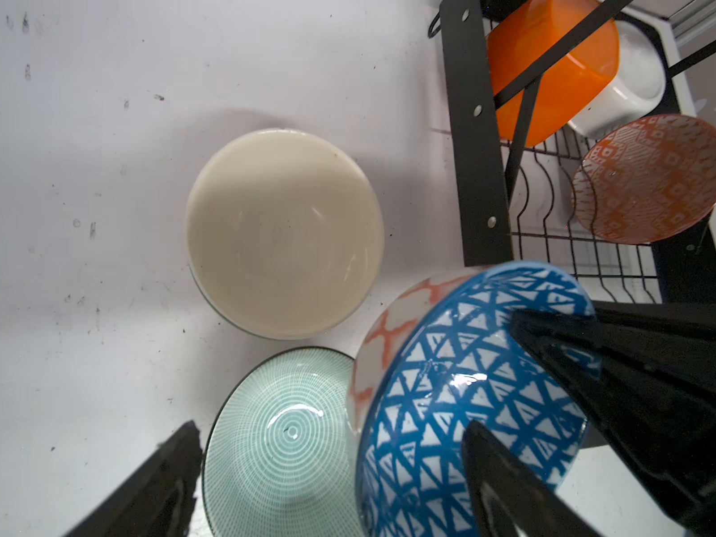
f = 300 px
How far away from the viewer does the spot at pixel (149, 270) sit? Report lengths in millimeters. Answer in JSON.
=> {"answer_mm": 201}
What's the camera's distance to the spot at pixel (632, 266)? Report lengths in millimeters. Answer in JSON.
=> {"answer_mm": 404}
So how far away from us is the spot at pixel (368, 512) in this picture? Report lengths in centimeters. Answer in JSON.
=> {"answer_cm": 10.2}
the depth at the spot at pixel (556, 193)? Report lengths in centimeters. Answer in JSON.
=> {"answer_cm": 37.7}
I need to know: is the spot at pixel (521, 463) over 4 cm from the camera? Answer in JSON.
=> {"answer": true}
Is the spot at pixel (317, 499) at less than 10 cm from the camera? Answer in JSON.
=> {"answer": false}
